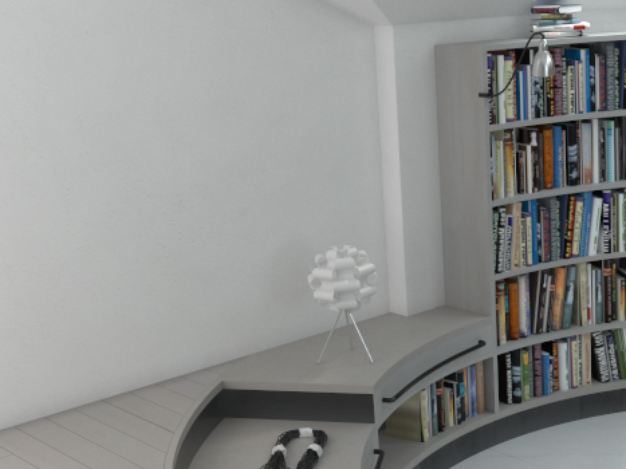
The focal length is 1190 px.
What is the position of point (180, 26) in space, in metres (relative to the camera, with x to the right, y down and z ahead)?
(-0.57, -0.90, 5.18)

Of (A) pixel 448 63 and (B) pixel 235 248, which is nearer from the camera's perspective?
(B) pixel 235 248

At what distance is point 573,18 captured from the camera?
19.9 feet

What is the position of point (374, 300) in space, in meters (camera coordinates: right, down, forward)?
(0.32, 0.34, 6.10)

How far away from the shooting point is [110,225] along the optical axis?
16.7 ft

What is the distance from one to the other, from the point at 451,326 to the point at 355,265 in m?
0.78

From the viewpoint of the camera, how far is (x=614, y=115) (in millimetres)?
6079

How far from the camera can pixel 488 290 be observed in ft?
19.5

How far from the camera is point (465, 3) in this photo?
231 inches

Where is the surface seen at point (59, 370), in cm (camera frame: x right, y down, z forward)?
(-104, 56, 504)

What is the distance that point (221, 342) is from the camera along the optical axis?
18.2ft

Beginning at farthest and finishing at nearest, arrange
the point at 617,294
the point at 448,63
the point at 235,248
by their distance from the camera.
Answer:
the point at 617,294
the point at 448,63
the point at 235,248

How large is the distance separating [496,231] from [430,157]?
0.51 m

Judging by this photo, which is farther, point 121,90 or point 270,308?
point 270,308

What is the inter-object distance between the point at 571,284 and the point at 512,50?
4.21 feet

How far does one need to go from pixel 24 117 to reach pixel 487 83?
2208 millimetres

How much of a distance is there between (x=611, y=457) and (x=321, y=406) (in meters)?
1.64

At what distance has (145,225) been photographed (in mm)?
5201

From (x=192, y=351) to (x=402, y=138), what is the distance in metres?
1.49

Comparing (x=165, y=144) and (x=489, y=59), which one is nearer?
(x=165, y=144)

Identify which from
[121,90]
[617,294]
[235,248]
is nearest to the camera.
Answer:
[121,90]

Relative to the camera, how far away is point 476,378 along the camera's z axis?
6.06 m

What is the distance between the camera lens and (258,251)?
5596 mm
